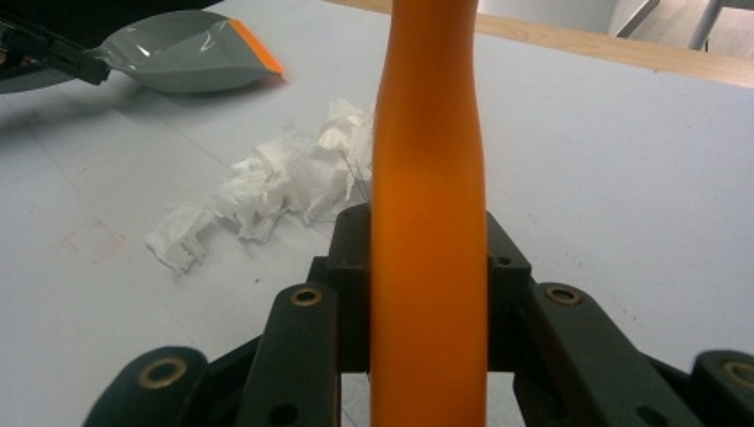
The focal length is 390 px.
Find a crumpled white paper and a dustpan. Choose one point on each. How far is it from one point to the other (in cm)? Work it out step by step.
Crumpled white paper: pixel (274, 182), depth ≈ 24.1 cm
Dustpan: pixel (191, 52), depth ≈ 41.5 cm
Difference across the image ≈ 20.6 cm
Depth difference = 41.5 - 24.1 = 17.4 cm
Distance = √(difference across the image² + depth difference²) = √(20.6² + 17.4²) = 27.0 cm
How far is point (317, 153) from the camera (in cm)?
23.5
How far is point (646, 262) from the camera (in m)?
0.202
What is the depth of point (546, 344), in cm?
6.3
